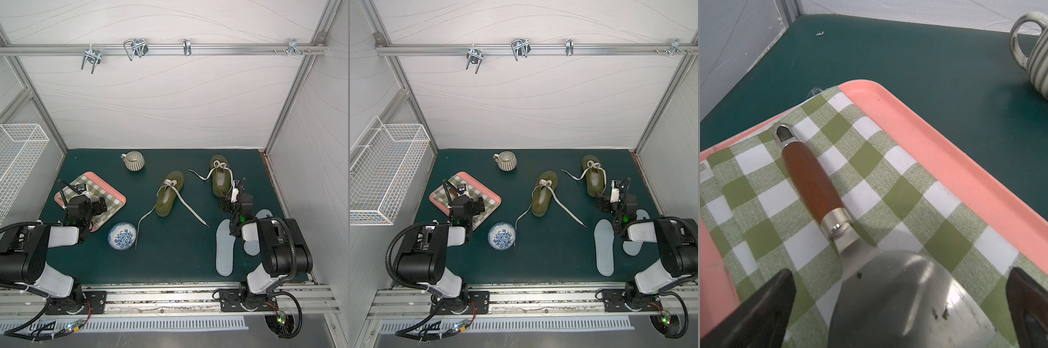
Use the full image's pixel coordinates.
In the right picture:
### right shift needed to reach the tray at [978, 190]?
yes

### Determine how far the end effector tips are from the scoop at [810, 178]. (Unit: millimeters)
103mm

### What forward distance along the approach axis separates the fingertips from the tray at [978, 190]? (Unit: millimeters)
91mm

